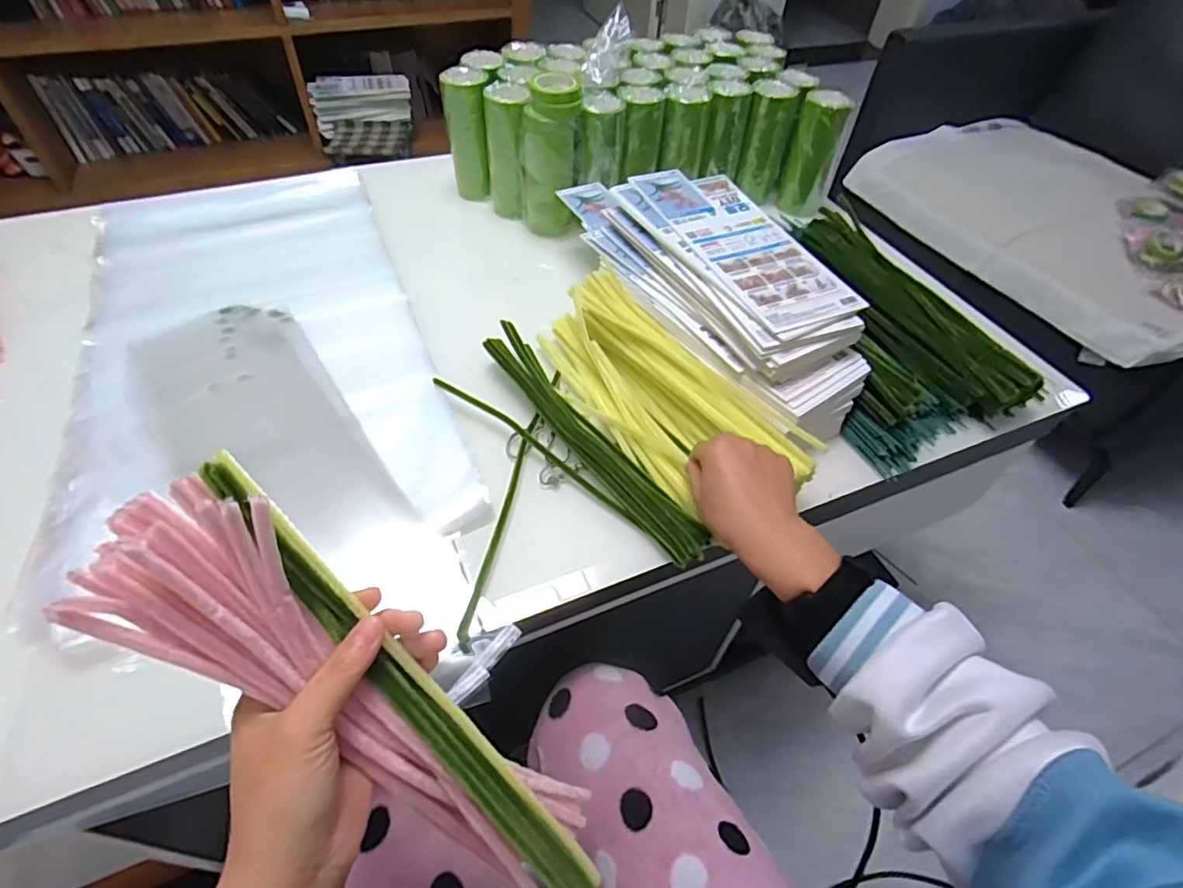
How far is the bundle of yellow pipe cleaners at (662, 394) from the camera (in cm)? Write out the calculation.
Opposite edges: (573, 286), (807, 481)
Physical size ≈ 28.7 cm
Size in the image = sqrt((807 - 573)^2 + (481 - 286)^2) = 305 px
Focal length ≈ 590 px
Distance = focal length * physical size / size in the image = 590 * 28.7 / 305 = 55.5 cm
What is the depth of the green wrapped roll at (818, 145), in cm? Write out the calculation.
Opposite edges: (832, 89), (789, 214)
Physical size ≈ 18.1 cm
Size in the image = sqrt((832 - 789)^2 + (214 - 89)^2) = 132 px
Distance = focal length * physical size / size in the image = 590 * 18.1 / 132 = 80.9 cm
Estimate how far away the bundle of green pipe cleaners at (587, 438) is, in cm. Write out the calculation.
Opposite edges: (489, 337), (698, 557)
Physical size ≈ 27.2 cm
Size in the image = sqrt((698 - 489)^2 + (557 - 337)^2) = 303 px
Distance = focal length * physical size / size in the image = 590 * 27.2 / 303 = 53.0 cm
